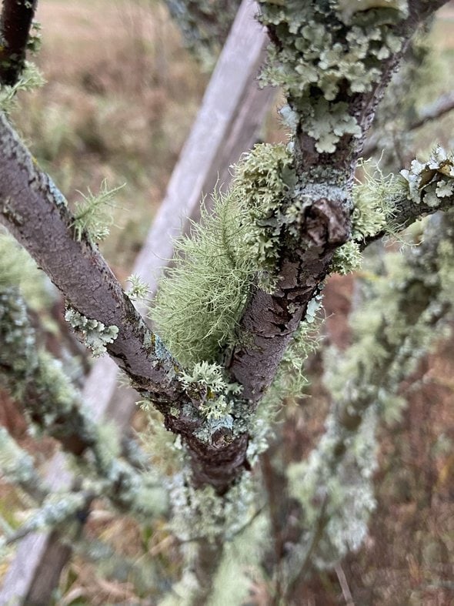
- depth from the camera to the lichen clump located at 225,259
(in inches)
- approx. 9.2 inches
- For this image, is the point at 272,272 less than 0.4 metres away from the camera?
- yes
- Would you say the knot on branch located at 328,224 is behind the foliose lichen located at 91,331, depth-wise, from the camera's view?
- no
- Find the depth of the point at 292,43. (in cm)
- approx. 16.8 centimetres
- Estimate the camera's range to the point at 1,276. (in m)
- approx. 0.310 metres
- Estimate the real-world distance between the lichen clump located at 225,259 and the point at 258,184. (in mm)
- approx. 47 millimetres
